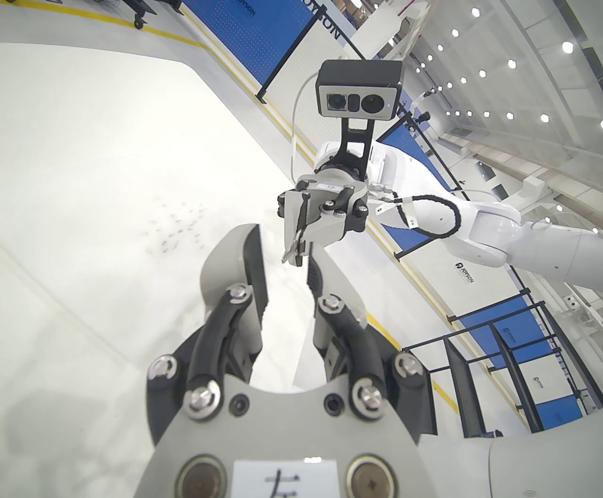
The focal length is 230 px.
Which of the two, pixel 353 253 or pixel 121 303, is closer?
pixel 121 303

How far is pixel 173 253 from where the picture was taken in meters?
0.28

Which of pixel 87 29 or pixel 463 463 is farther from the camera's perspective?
pixel 87 29

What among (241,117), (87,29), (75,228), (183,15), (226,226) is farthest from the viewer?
(183,15)

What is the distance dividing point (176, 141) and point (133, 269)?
0.25 meters

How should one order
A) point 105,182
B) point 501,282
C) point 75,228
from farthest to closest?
point 501,282
point 105,182
point 75,228

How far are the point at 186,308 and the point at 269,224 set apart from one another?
0.24m

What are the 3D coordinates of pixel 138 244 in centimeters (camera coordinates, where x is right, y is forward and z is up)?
(-17.5, 25.0, 0.6)

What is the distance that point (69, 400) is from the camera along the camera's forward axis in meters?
0.16

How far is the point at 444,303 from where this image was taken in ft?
11.91

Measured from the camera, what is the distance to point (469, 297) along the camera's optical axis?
344.1 centimetres

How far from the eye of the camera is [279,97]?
9.443 feet

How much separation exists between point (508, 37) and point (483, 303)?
5102 millimetres

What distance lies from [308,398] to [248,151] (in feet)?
1.83

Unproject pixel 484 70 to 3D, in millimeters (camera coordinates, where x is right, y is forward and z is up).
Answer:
(4470, 4778, 4161)

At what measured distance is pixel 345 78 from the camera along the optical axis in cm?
18.9

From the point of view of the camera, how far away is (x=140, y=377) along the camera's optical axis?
0.20 metres

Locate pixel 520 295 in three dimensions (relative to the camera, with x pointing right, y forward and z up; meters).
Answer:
(3.057, 2.849, -0.629)

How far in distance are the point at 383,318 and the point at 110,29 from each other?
330.0cm

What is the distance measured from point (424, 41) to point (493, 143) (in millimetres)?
3168

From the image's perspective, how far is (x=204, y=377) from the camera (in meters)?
0.06

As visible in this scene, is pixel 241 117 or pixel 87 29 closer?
pixel 87 29

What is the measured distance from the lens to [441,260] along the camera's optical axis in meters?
3.29
